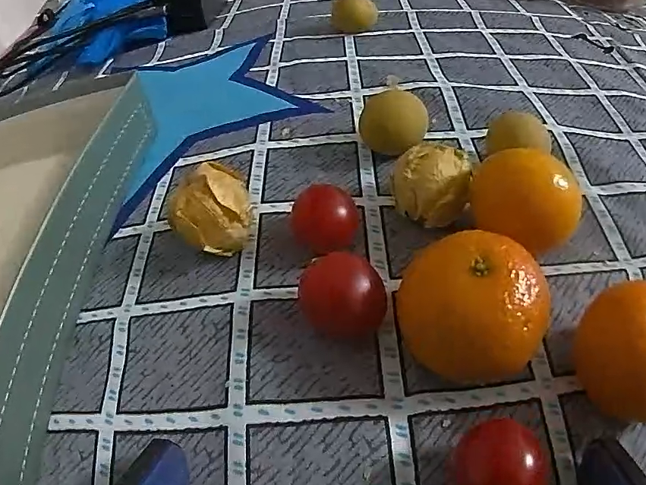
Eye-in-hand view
(1) Tell me how wide the orange at column 471, row 301 is.
[A] 0.8in [B] 1.5in [C] 2.9in
Solution: B
(2) depth from camera for the red cherry tomato at column 500, row 469
[A] 1.8in [B] 3.7in
Solution: B
(3) Okay, the small red tomato at column 323, row 211 versus the orange at column 471, row 301: which one's closer to the camera?
[A] the orange [B] the small red tomato
Solution: A
